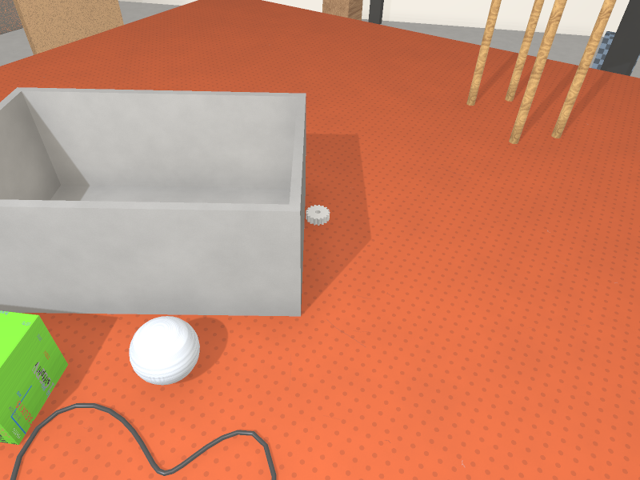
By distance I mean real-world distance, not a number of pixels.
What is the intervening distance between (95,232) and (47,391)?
12.6 centimetres

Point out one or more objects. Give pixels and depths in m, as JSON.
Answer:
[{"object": "ball", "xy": [164, 350], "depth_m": 0.337}, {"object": "gear", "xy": [318, 214], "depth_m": 0.517}]

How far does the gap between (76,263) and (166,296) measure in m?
0.075

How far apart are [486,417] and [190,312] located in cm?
26.0

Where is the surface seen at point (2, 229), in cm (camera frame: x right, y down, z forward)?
(-24.0, -0.8, 35.2)

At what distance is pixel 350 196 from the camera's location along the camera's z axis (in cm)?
55.9

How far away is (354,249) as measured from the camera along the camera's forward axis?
0.489 metres

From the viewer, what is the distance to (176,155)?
0.531 metres

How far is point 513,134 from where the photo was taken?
654mm

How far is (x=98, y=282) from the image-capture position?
39.1 cm

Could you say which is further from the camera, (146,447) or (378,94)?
(378,94)

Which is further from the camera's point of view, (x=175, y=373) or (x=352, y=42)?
(x=352, y=42)

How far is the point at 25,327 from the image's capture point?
1.073 ft

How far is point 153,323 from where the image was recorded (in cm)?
34.9

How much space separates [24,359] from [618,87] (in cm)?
94.2

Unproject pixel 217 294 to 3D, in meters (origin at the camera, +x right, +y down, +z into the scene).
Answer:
(-0.088, 0.047, 0.402)

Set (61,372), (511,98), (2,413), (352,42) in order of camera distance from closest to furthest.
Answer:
1. (2,413)
2. (61,372)
3. (511,98)
4. (352,42)

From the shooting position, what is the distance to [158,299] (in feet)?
1.332
